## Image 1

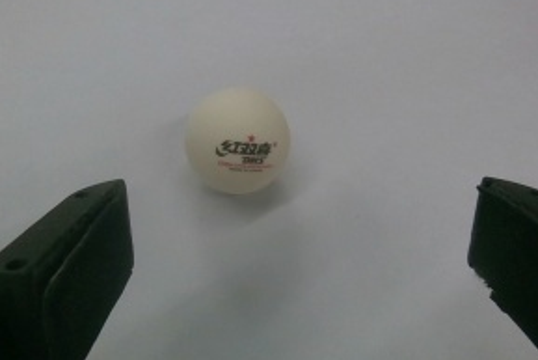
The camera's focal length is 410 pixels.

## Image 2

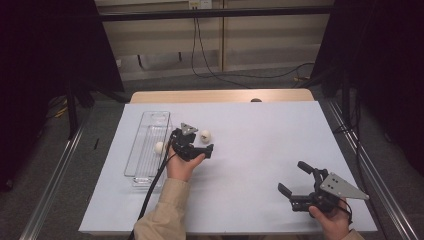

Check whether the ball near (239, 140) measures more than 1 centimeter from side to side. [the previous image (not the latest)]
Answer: Yes.
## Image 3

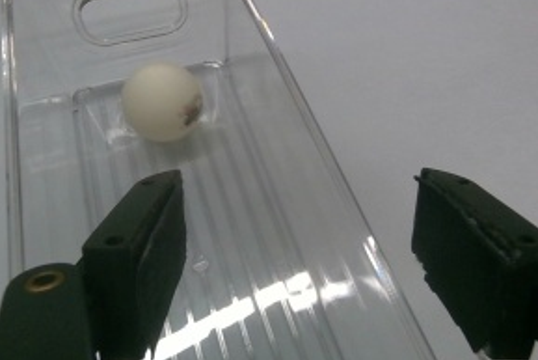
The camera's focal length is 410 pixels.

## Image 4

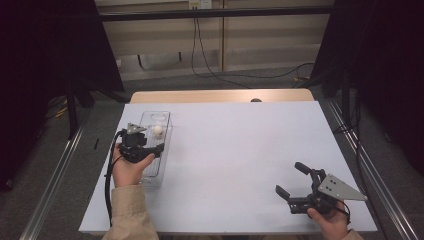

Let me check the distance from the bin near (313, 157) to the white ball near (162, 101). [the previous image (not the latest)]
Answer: 8.4 centimeters.
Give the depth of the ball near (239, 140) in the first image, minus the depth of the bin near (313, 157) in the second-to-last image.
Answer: -8.4 centimeters.
